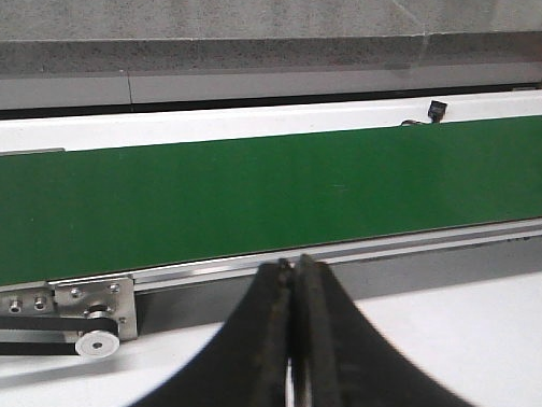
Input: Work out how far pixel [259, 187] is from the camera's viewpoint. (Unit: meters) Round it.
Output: 0.44 m
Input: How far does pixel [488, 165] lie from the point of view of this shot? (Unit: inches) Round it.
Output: 19 in
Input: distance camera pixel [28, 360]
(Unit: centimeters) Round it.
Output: 39 cm
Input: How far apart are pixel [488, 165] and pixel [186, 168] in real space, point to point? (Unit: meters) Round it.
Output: 0.28 m
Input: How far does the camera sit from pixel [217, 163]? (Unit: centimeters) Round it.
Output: 47 cm
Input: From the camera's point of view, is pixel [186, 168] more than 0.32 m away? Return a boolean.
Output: True
